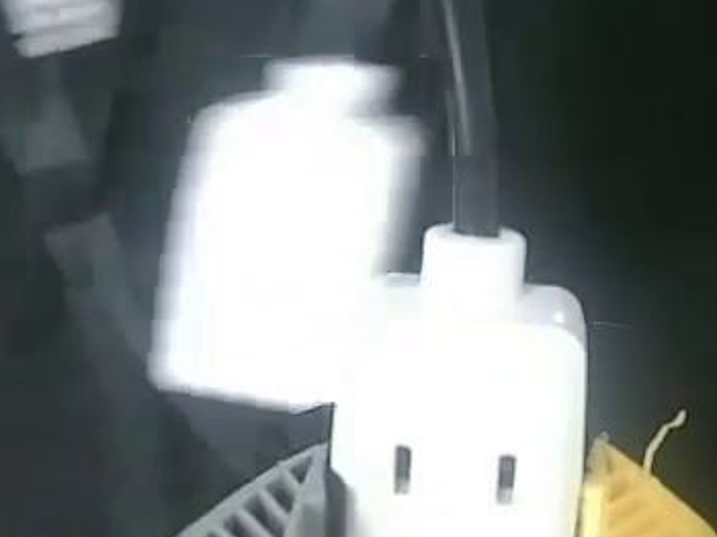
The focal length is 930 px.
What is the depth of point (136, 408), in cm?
18.6
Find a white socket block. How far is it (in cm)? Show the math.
Position in the image: (459, 408)
Endpoints: (332, 439), (583, 464)
Size in the image = √((583 - 332)² + (464 - 439)²) = 252 px
True size ≈ 3.3 cm
Depth = focal length · true size / size in the image = 930 · 3.3 / 252 = 12.2 cm
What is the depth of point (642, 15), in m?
0.16
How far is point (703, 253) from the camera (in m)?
0.18
